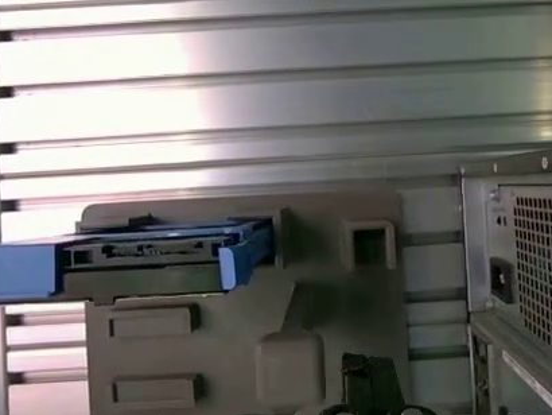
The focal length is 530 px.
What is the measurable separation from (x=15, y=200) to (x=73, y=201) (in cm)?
4.1

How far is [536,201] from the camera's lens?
0.256m

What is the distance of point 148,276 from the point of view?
224mm

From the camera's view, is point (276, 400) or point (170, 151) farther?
point (170, 151)

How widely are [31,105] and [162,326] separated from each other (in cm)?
18.0

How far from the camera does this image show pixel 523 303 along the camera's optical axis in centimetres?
28.8

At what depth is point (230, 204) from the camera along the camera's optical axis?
0.371 meters

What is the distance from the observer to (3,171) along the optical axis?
0.392 m

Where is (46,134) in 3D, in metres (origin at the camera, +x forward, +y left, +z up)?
(0.389, 0.160, 0.052)

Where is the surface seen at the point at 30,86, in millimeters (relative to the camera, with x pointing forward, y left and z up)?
(390, 172, 86)

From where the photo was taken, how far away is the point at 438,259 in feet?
1.192

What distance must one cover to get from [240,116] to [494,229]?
0.188m

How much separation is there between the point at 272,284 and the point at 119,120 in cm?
15.7

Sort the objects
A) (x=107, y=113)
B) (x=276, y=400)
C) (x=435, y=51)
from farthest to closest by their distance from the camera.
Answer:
(x=107, y=113), (x=435, y=51), (x=276, y=400)

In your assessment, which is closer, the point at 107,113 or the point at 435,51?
the point at 435,51

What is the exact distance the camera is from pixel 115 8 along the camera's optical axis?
380 millimetres

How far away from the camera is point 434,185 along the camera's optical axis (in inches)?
14.26

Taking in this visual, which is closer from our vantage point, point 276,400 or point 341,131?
point 276,400

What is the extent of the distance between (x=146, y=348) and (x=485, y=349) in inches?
8.73

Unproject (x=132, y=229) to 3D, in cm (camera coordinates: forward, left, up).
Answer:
(34.2, 8.7, -1.3)

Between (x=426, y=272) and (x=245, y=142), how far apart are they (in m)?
0.155

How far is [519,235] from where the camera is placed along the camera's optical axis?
0.942ft

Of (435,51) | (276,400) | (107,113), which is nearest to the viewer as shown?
(276,400)
